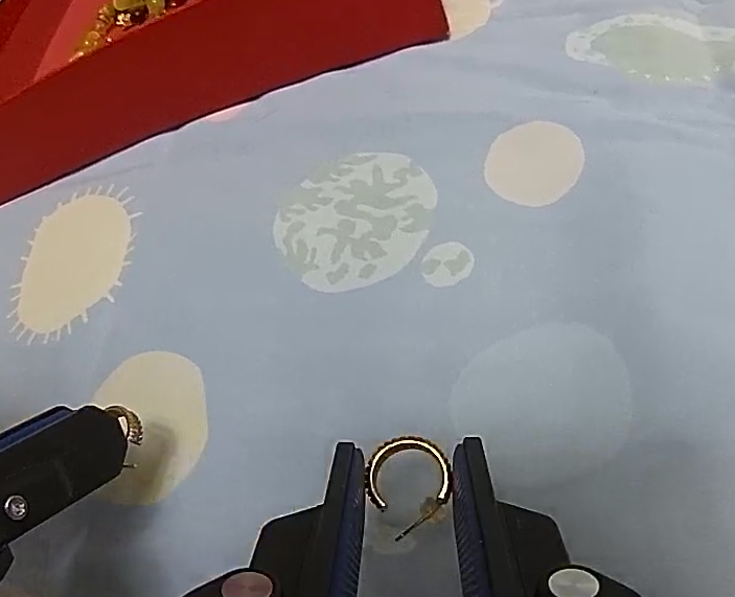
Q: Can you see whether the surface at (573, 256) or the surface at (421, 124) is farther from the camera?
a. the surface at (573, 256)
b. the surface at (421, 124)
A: b
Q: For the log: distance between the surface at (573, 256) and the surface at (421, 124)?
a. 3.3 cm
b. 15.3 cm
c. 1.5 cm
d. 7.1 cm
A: d
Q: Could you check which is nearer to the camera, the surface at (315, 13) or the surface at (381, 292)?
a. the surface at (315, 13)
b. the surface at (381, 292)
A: b
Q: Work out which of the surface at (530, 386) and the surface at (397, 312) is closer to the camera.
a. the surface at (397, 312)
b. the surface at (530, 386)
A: b
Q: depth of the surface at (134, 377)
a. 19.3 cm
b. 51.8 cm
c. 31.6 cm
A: a
